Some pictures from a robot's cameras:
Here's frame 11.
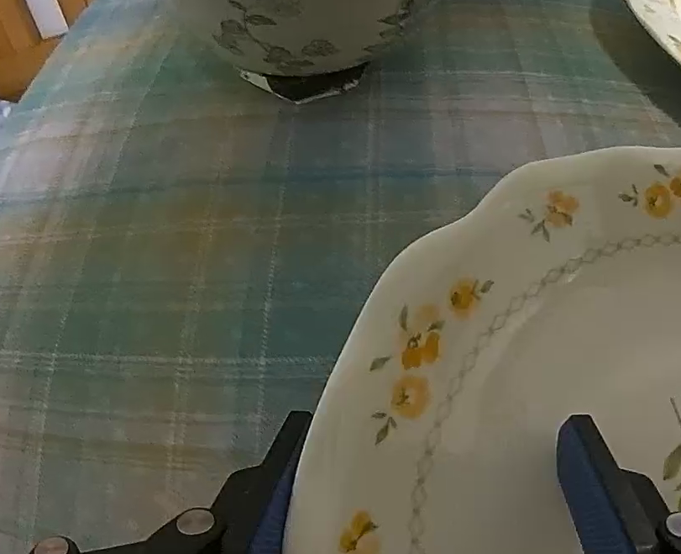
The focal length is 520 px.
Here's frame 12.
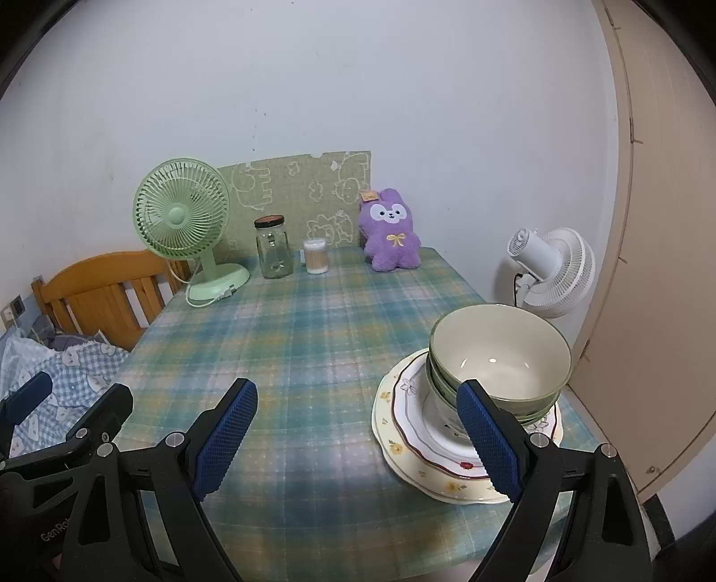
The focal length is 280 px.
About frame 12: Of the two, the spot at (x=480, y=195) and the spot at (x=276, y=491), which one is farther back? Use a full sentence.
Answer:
Measured from the camera, the farther of the spot at (x=480, y=195) and the spot at (x=276, y=491) is the spot at (x=480, y=195).
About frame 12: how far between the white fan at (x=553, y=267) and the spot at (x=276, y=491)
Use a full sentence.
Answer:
Going straight from the white fan at (x=553, y=267) to the spot at (x=276, y=491) covers 813 millimeters.
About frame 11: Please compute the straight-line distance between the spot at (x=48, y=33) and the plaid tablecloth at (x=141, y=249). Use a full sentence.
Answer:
A straight line from the spot at (x=48, y=33) to the plaid tablecloth at (x=141, y=249) would be 682 millimeters long.
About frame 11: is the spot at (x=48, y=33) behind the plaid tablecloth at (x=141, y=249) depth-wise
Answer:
Yes.
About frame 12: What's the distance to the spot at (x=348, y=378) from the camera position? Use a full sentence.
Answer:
The spot at (x=348, y=378) has a depth from the camera of 358 millimeters.
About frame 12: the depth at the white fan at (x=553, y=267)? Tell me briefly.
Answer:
The depth of the white fan at (x=553, y=267) is 630 millimeters.
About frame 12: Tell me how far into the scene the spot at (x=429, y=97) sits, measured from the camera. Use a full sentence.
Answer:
Relative to the camera, the spot at (x=429, y=97) sits at a depth of 560 millimeters.
